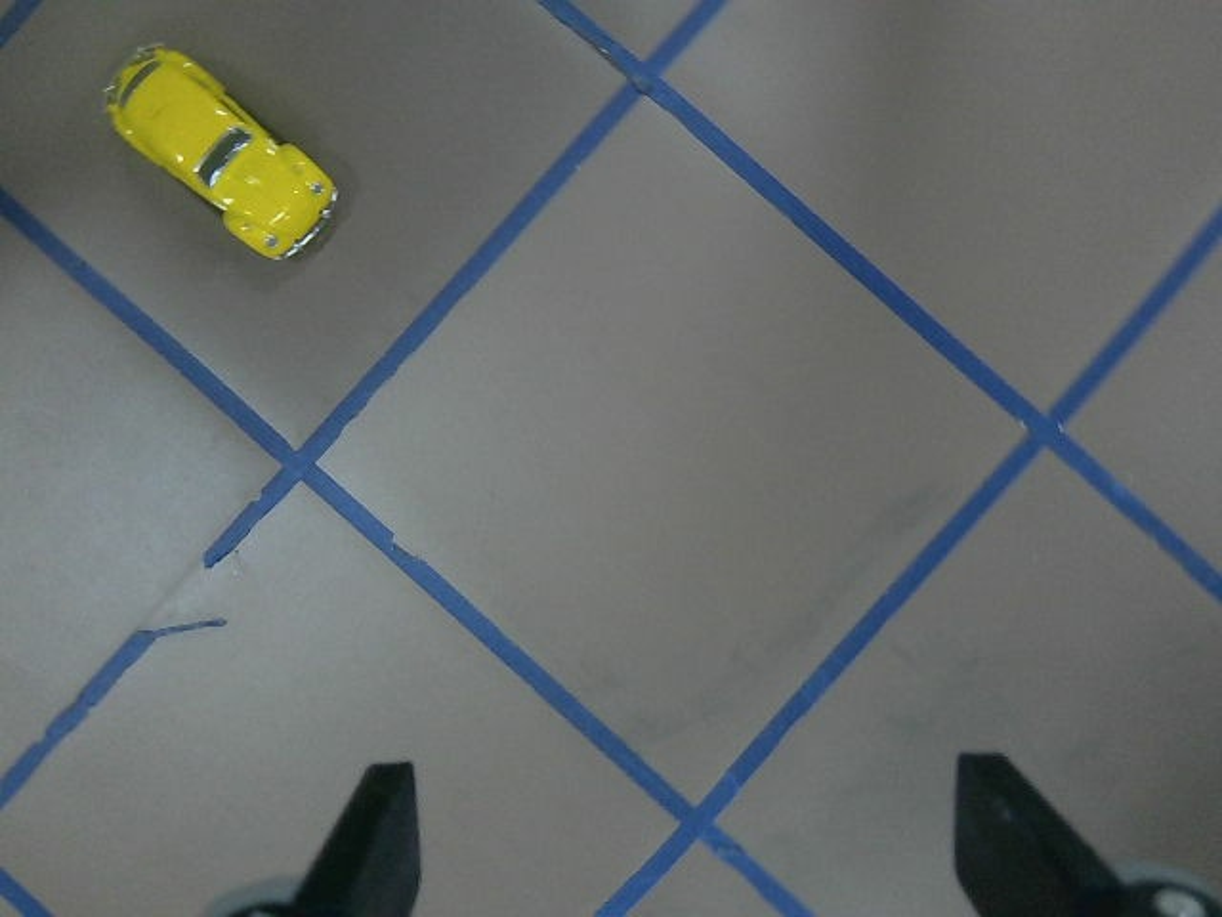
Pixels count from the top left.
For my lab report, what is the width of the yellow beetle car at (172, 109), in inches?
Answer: 1.6 inches
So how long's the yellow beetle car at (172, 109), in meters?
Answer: 0.109 meters
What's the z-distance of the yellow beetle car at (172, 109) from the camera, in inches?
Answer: 14.8 inches
